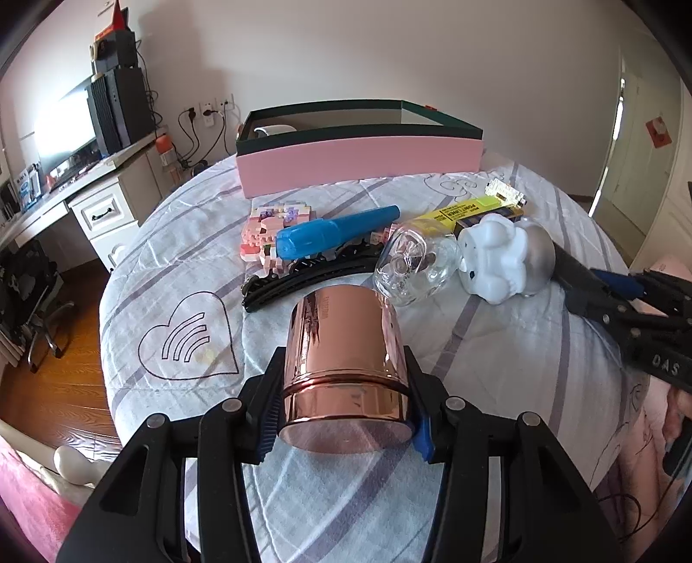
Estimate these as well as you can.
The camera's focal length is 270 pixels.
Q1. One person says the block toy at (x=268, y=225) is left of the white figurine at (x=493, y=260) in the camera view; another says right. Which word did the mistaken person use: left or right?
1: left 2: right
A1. 2

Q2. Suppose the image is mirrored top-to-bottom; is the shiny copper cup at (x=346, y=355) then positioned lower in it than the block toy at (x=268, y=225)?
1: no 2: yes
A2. 1

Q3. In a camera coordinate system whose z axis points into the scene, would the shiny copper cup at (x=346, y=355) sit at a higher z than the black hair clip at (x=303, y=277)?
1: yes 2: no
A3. 2

